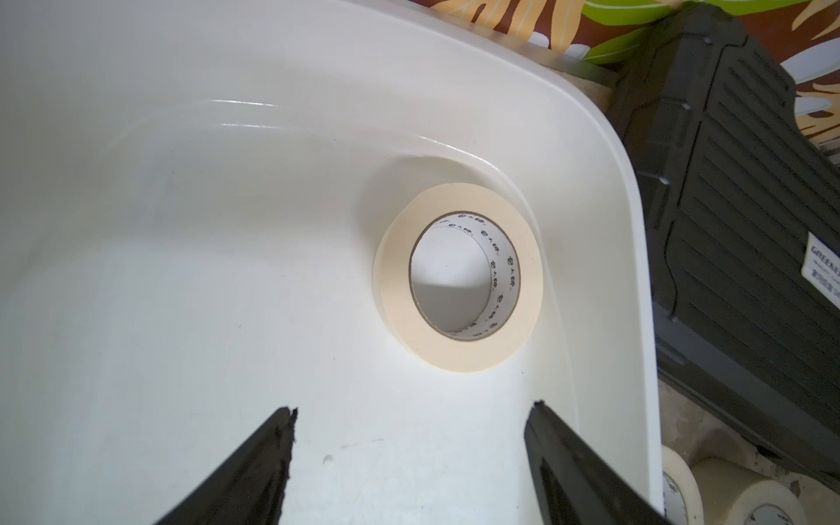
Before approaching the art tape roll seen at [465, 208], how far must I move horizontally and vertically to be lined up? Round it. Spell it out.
Right: three centimetres and up: three centimetres.
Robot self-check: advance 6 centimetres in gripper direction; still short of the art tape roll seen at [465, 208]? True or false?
True.
